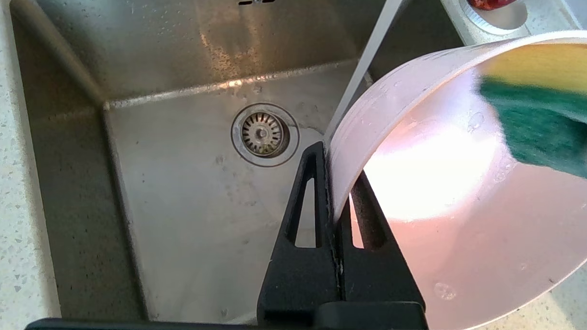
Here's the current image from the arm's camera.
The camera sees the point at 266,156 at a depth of 525 millimeters.
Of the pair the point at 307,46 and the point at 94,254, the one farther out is the point at 307,46.
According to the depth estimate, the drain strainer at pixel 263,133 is 536 millimeters from the camera.
